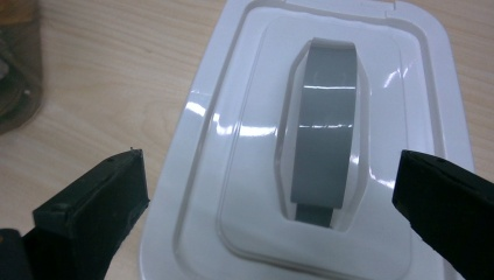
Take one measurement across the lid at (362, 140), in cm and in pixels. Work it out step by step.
Real size: about 17.9 cm
Edge pixels: (174, 140), (467, 140)
Apparent size = 467 - 174 = 293 px
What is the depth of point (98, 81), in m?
0.18
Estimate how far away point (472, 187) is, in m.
0.06
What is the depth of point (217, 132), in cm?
15.7
